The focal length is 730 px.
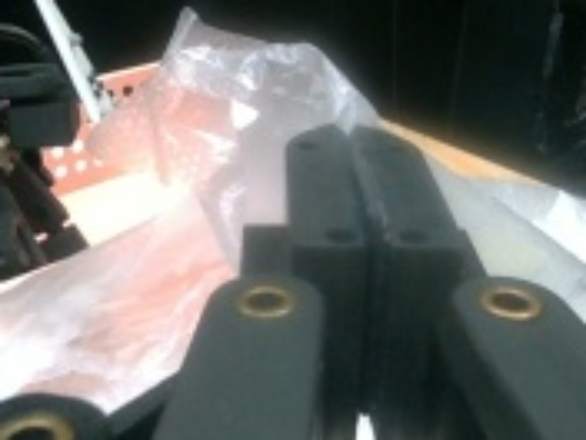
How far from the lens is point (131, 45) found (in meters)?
1.38

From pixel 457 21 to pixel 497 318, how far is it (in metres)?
1.56

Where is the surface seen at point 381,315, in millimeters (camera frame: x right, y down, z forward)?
(10, 11, 86)

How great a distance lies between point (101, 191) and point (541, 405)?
0.49 m

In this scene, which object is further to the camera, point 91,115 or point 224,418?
point 91,115

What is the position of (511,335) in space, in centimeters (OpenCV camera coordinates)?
(2.1, 1.1, 7.0)

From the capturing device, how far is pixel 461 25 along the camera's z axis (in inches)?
60.51

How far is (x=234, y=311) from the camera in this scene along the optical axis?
7.3 centimetres

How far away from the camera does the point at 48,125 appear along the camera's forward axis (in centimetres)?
32.0

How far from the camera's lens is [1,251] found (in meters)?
0.31

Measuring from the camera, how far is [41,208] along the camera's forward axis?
1.241 ft

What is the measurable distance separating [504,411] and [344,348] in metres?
0.03

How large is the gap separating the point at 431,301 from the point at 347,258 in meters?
0.01

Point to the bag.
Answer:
(251, 118)

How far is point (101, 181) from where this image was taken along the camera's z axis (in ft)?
1.76

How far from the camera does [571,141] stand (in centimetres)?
197.0
